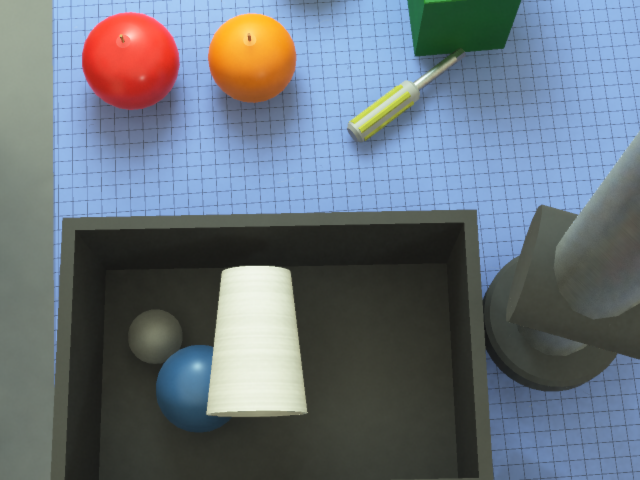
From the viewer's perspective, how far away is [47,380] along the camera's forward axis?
5.549 feet

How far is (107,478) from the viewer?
33.86 inches

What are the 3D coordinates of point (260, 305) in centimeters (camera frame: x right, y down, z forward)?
(-4.2, 4.7, 78.2)

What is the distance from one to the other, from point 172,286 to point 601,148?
381 mm

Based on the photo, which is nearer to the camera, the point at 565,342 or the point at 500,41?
the point at 565,342

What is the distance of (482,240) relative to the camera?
915 mm

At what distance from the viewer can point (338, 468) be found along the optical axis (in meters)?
0.862

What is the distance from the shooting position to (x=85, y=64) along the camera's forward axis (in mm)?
899

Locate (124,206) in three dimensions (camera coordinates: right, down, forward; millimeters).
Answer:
(-164, -28, 924)

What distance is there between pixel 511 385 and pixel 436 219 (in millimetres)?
172

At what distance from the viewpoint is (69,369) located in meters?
0.766

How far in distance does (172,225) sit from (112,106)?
0.200m

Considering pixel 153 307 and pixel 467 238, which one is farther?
pixel 153 307

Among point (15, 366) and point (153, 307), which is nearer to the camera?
point (153, 307)

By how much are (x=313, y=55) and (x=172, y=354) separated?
0.292 metres

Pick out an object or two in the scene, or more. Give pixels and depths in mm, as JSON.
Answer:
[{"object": "cup", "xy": [256, 346], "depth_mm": 772}]

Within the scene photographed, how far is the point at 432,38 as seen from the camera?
92.8 centimetres

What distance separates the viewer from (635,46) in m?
0.963
